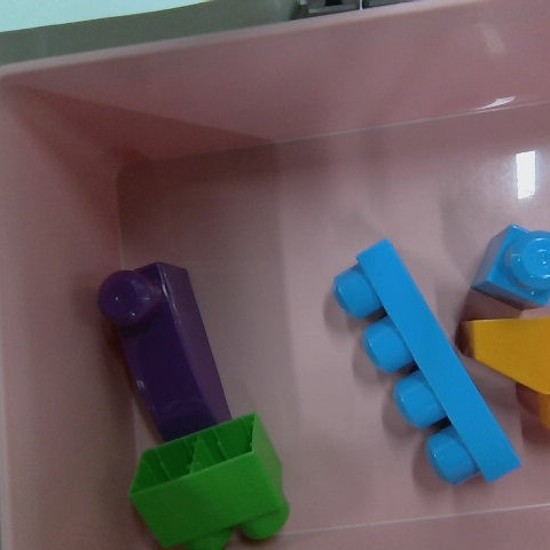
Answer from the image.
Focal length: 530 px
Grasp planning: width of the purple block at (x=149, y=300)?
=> The purple block at (x=149, y=300): about 0.043 meters.
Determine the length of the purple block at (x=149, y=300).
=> 0.087 meters.
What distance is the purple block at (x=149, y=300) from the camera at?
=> Roughly 0.252 meters.
